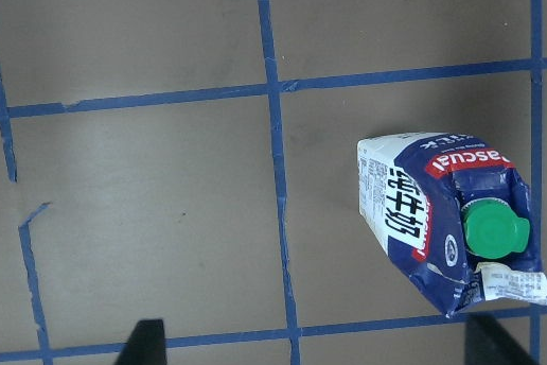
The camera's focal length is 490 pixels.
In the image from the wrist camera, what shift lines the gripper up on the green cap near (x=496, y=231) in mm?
Move the gripper 108mm right and 1mm up.

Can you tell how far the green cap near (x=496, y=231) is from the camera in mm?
Roughly 267mm.

